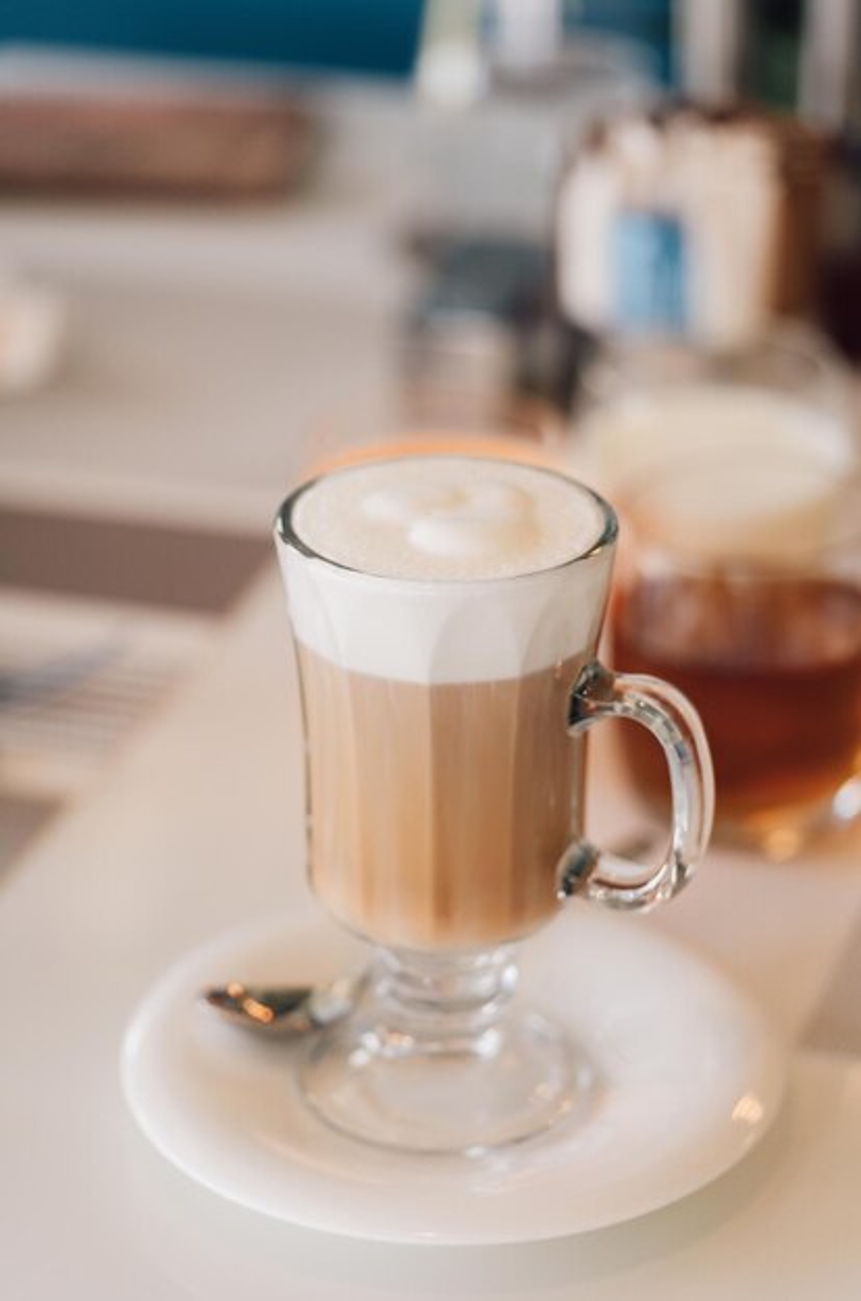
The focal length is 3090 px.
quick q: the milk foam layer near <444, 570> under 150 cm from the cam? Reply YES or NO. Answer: YES.
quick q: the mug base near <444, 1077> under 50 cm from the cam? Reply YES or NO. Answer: NO.
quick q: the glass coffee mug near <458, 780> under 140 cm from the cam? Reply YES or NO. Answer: YES.
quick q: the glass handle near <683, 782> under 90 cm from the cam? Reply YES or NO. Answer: YES.
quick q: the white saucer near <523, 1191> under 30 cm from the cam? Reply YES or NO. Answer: NO.
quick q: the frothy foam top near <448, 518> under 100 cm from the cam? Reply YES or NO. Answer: YES.
